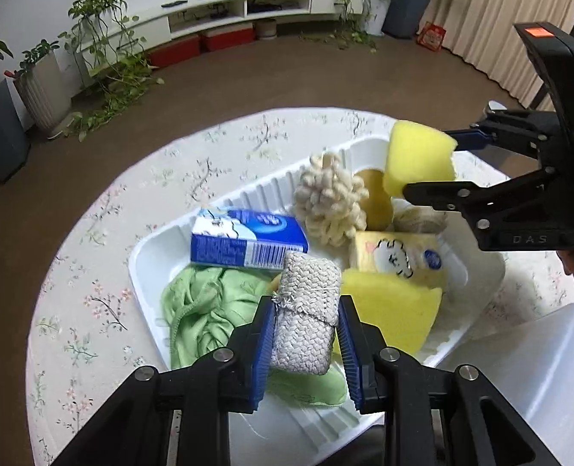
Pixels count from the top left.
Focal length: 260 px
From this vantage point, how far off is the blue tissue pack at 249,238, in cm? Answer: 15.9
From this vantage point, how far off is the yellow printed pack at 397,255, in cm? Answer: 18.4
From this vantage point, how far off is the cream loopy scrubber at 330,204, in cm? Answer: 18.4
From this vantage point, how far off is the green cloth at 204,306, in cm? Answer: 13.4
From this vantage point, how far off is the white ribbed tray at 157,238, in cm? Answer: 18.7
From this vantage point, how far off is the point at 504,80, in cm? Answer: 155.5
